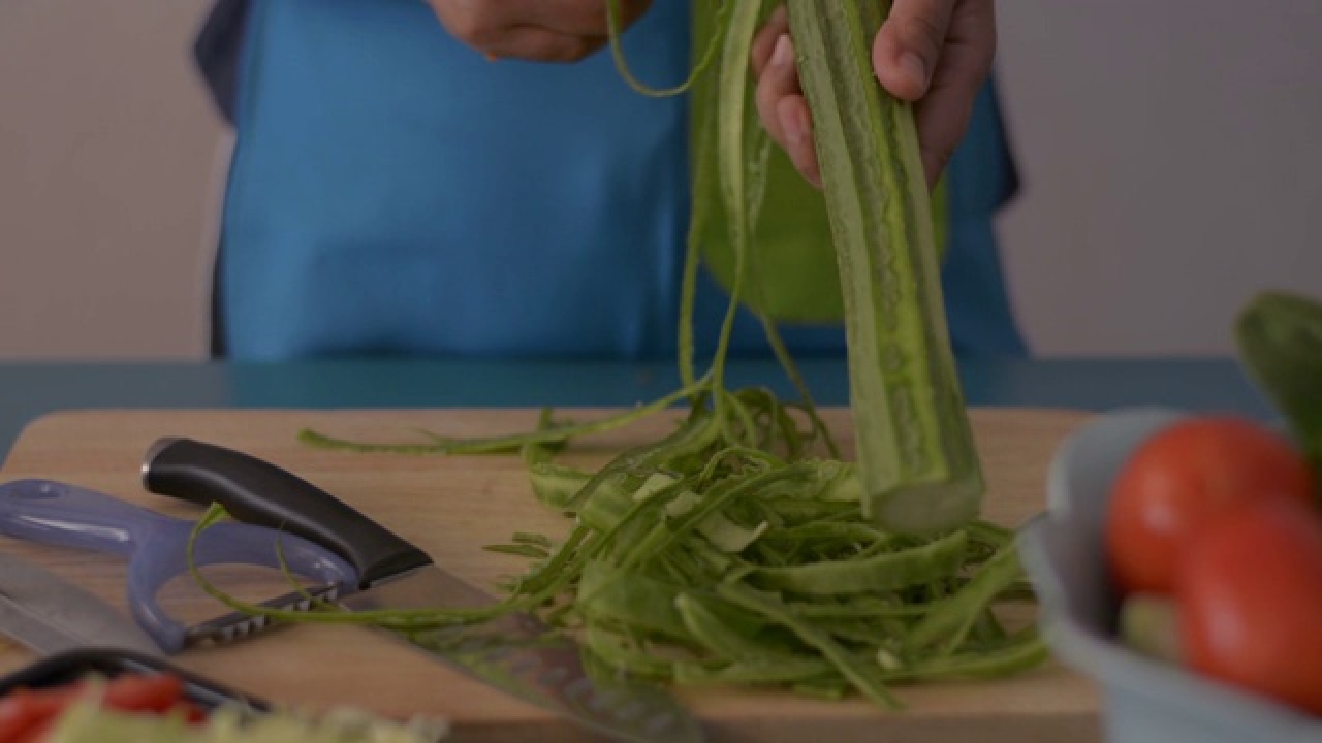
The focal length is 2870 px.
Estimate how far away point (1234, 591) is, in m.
0.935
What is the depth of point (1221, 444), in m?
0.968
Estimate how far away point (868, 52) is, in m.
1.396
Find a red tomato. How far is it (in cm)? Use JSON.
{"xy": [1192, 492], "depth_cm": 96.3}
